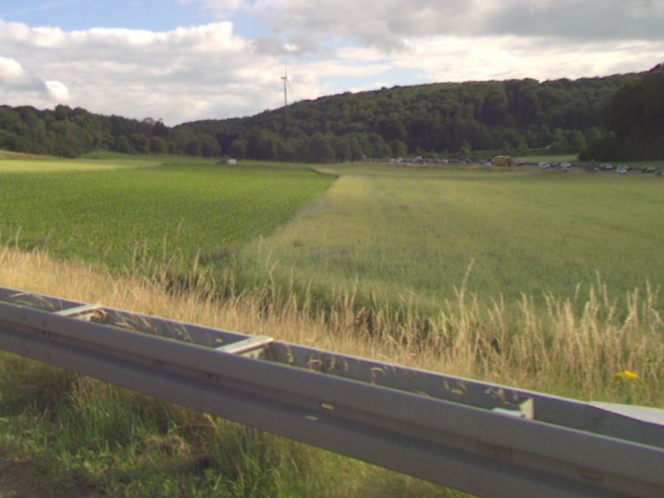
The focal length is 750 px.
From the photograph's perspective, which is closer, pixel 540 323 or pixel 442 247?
pixel 540 323

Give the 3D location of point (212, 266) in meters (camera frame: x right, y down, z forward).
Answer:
(-4.26, 0.62, 26.56)

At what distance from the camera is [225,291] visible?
76.3 ft

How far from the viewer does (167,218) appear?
1980 inches

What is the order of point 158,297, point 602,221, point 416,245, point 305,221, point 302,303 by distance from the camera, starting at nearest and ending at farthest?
point 158,297 < point 302,303 < point 416,245 < point 305,221 < point 602,221

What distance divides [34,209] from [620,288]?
136ft

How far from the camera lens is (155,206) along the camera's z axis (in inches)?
2569

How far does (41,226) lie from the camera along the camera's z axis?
41.5 meters

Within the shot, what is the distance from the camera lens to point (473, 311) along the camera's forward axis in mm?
21290

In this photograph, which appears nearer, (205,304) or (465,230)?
(205,304)

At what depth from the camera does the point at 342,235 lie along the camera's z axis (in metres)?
41.3

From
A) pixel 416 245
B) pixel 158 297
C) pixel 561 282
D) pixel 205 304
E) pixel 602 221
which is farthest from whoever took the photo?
pixel 602 221

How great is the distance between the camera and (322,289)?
22442 millimetres

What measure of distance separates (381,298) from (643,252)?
1231 inches

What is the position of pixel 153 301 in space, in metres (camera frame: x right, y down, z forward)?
(-4.93, 1.44, 20.46)

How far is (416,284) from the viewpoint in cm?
2706

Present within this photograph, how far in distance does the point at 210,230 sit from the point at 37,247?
15867mm

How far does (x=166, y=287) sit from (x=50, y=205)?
130ft

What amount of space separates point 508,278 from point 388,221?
822 inches

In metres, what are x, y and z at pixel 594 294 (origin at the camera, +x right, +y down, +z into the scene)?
(9.03, 1.44, 28.85)

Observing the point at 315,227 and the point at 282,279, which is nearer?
the point at 282,279

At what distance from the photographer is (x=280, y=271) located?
25.3 meters

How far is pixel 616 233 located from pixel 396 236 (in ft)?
93.3
